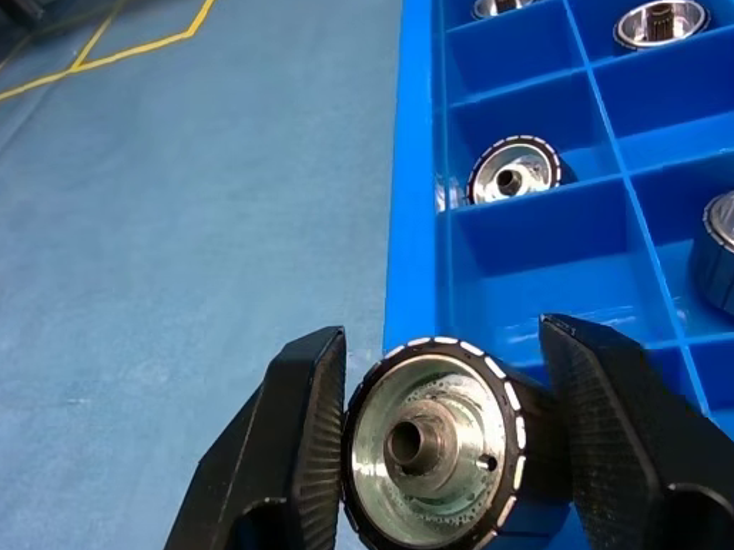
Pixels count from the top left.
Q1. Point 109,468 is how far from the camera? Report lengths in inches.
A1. 8.1

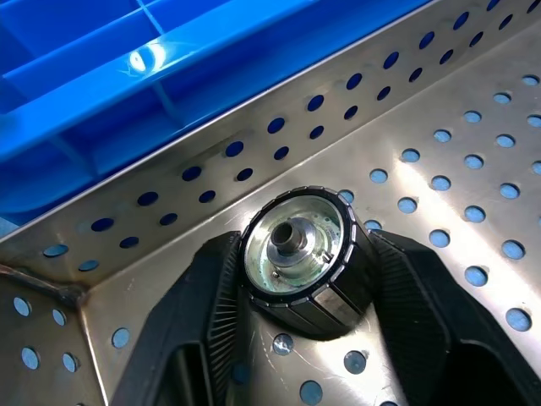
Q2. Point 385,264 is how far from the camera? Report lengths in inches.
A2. 3.4

